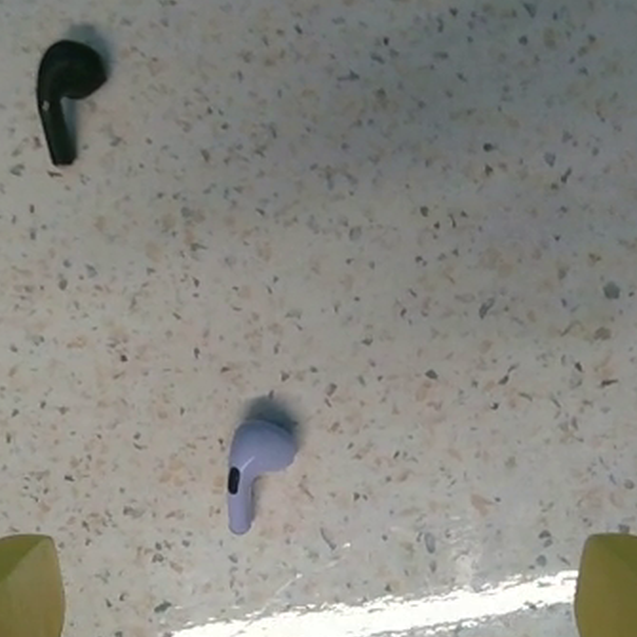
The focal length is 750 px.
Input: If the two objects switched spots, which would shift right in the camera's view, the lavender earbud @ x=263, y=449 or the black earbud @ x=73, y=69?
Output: the black earbud
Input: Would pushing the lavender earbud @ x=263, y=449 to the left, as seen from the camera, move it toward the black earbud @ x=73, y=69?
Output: yes
